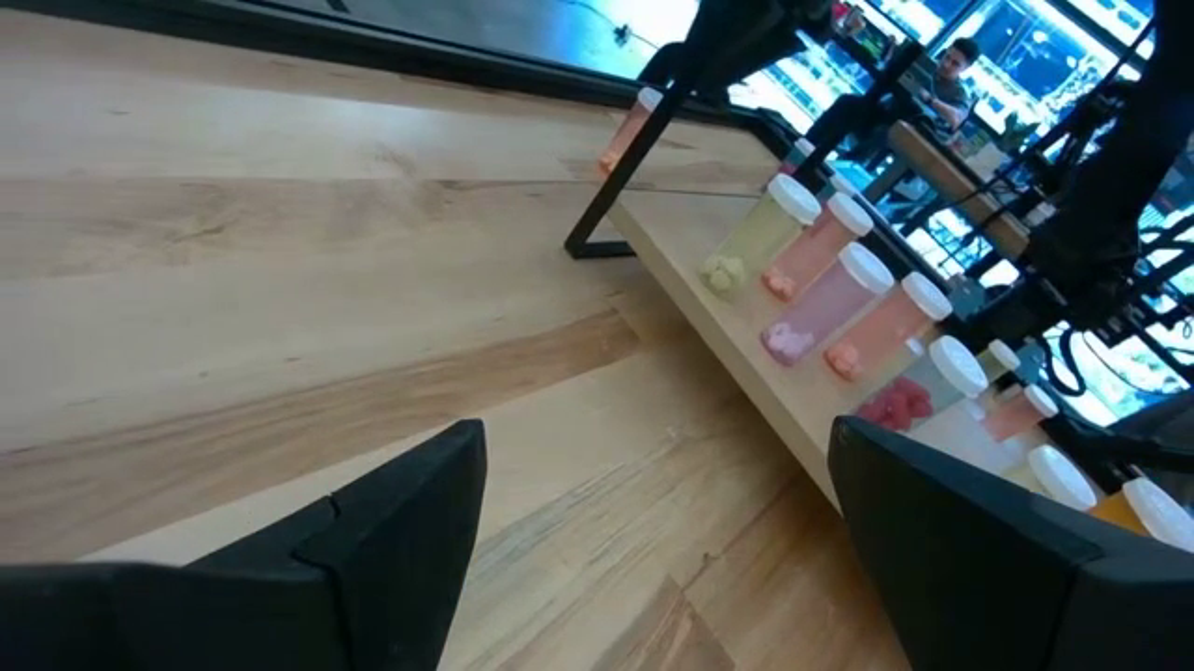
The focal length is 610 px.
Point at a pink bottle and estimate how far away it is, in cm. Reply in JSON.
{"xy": [855, 280], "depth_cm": 26.4}
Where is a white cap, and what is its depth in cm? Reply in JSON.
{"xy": [956, 362], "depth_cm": 24.6}
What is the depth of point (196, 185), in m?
0.23
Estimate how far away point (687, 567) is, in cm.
23.9
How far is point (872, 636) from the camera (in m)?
0.27
